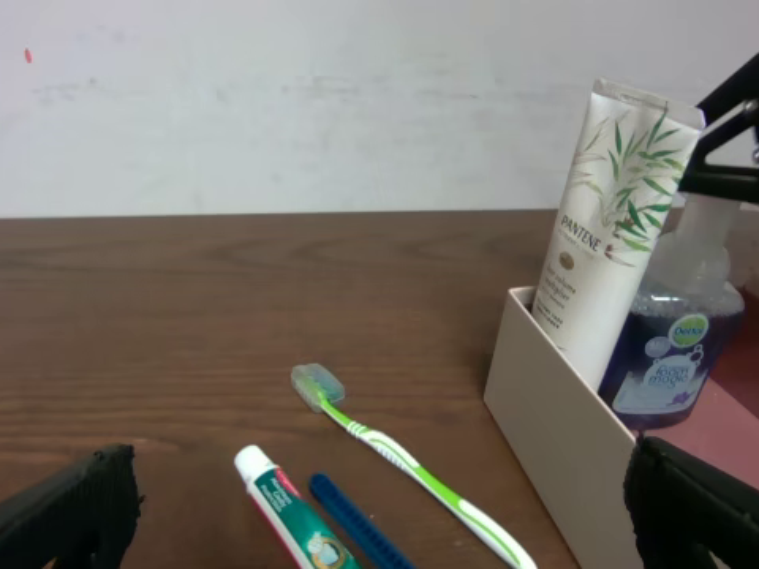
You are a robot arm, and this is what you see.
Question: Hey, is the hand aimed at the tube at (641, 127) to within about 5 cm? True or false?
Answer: False

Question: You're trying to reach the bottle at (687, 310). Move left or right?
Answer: Right

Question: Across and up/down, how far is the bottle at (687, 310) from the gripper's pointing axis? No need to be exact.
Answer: Right: 18 cm, then down: 7 cm

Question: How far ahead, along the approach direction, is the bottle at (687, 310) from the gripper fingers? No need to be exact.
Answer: 19 cm

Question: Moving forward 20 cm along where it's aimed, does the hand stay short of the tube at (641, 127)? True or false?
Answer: False

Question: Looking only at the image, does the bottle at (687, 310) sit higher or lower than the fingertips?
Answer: Higher

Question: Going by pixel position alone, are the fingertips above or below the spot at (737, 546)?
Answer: Above

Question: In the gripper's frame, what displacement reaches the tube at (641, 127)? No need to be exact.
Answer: Right: 12 cm, then up: 4 cm, then forward: 17 cm

